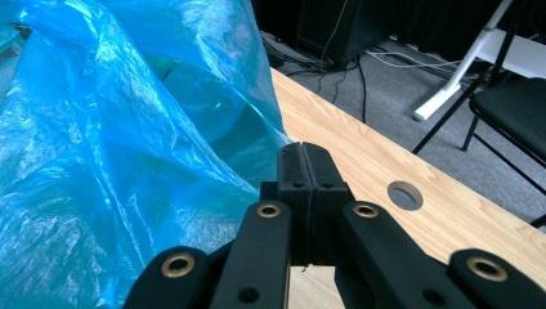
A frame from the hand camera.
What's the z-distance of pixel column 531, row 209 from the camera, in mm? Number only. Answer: 1145
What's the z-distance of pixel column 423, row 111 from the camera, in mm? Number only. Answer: 1460
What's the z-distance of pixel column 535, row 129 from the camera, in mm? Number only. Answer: 790
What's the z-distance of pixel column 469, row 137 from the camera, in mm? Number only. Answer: 1240
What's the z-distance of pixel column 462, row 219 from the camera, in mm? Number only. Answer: 374
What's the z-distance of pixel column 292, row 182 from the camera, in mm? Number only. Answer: 85
